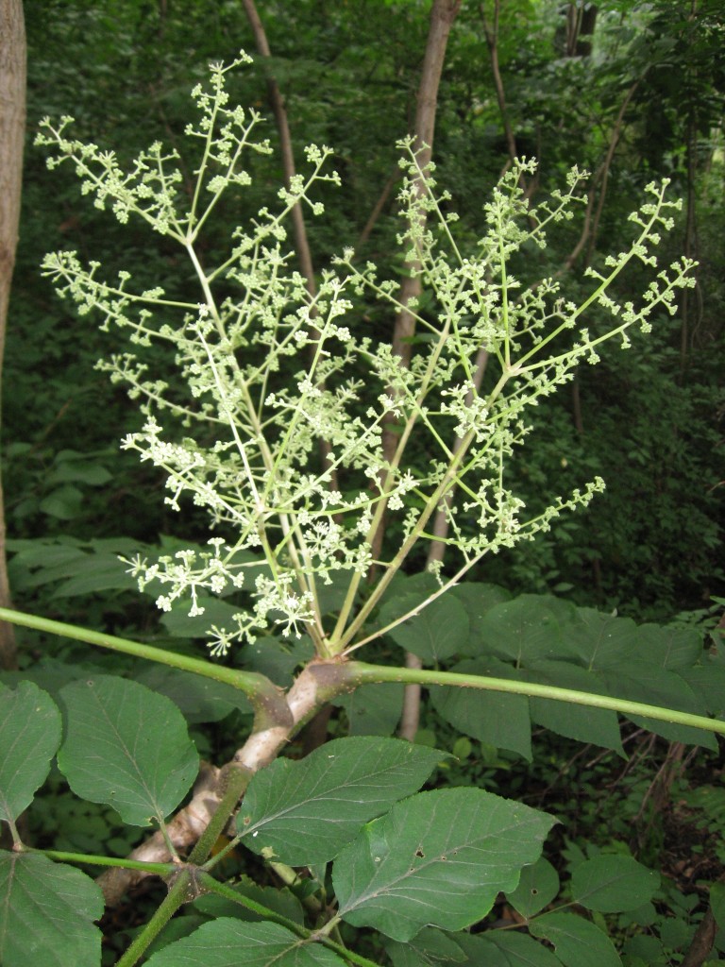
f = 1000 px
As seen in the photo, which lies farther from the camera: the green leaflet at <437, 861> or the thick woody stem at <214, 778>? The thick woody stem
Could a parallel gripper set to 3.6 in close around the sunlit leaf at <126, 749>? Yes
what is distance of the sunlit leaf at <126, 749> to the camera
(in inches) 20.3 in
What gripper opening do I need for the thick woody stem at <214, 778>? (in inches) 1.0 in
